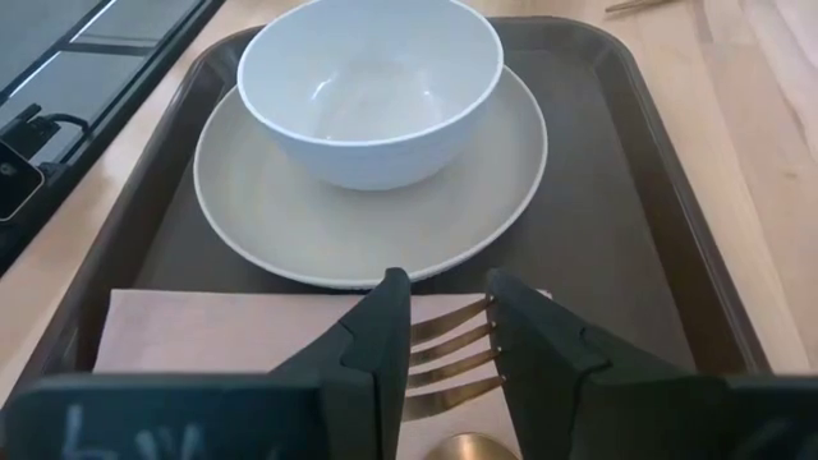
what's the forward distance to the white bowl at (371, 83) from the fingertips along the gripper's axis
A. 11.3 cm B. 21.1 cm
B

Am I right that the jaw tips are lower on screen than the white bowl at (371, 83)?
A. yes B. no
A

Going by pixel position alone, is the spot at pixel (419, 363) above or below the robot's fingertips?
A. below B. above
A

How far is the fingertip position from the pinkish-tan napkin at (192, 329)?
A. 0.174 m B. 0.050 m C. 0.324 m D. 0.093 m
A

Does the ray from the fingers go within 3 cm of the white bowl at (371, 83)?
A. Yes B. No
B

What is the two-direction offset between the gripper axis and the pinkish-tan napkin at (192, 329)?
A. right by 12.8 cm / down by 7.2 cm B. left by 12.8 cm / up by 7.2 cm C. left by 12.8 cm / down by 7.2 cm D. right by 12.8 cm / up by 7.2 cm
C

